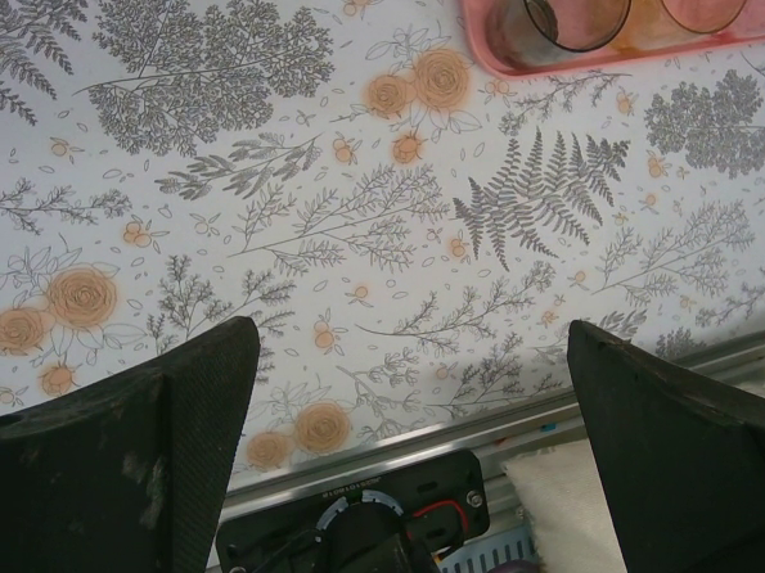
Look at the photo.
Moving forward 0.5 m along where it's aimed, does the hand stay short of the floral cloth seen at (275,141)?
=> nope
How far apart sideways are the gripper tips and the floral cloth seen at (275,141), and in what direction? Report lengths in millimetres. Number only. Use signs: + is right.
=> -92
